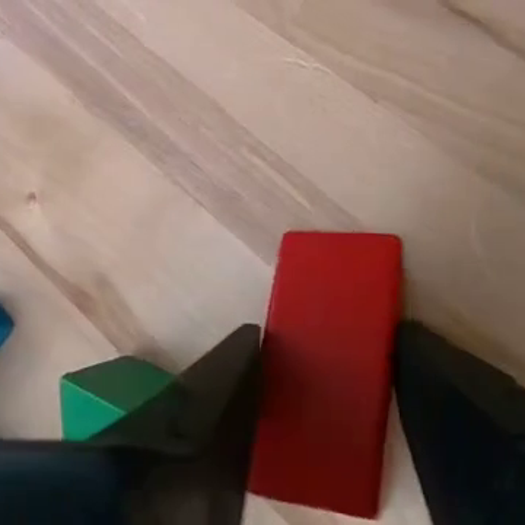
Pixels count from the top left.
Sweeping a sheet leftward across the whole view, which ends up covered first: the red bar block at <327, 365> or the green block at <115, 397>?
the red bar block
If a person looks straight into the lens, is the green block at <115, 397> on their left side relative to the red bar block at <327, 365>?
no
